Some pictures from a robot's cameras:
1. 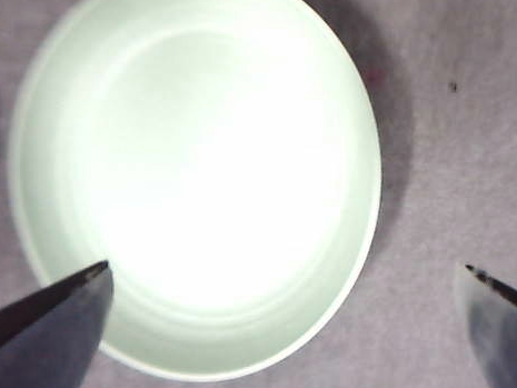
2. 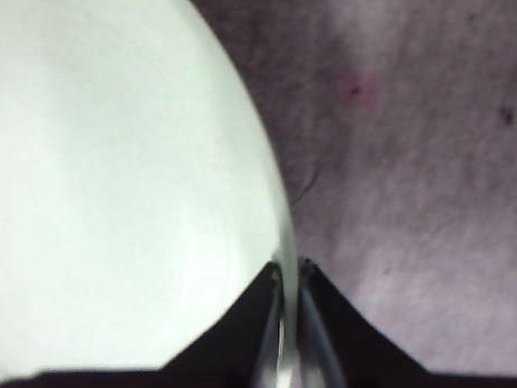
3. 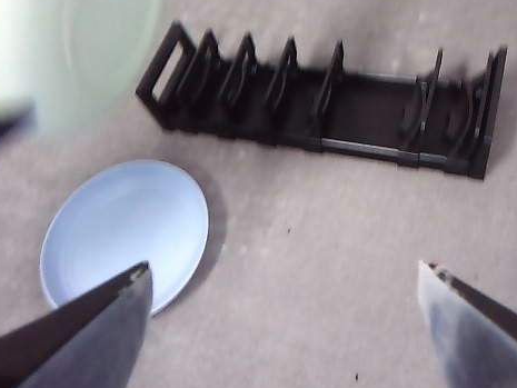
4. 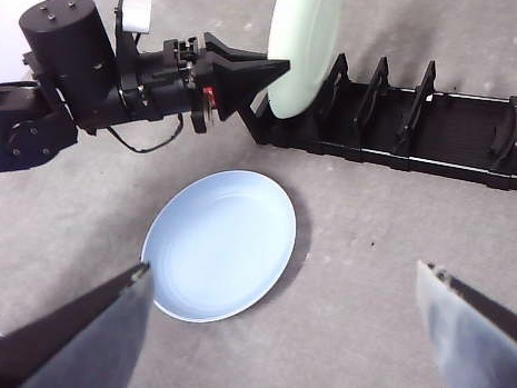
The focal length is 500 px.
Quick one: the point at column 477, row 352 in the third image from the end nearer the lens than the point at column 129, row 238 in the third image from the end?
yes
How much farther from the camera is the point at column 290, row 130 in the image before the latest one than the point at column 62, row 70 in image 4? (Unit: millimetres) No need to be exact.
184
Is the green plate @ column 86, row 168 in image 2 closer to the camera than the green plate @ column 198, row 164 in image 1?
yes
